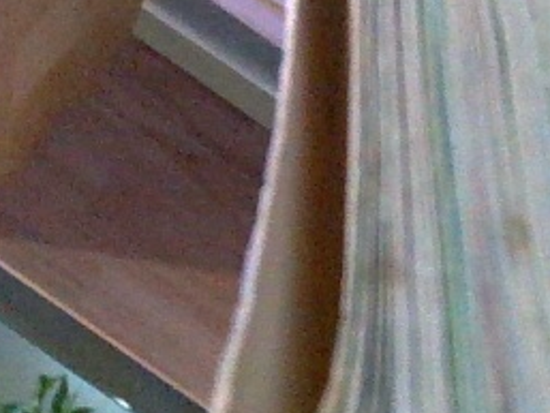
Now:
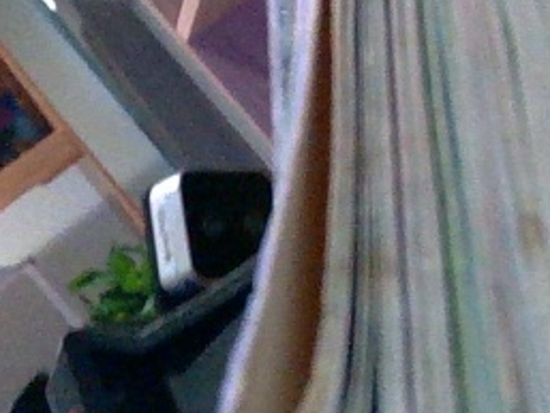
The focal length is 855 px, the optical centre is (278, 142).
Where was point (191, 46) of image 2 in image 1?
out of view
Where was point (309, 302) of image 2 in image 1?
on the gripper
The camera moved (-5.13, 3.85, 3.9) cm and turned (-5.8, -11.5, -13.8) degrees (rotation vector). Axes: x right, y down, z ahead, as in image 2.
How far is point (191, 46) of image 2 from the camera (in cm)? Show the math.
Same point in image 1: out of view, so can't triangulate
Depth by eye ≈ 80.3 cm
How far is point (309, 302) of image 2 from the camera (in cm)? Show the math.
Same point in image 1: it moves with the camera, so can't triangulate
Depth by eye ≈ 6.7 cm
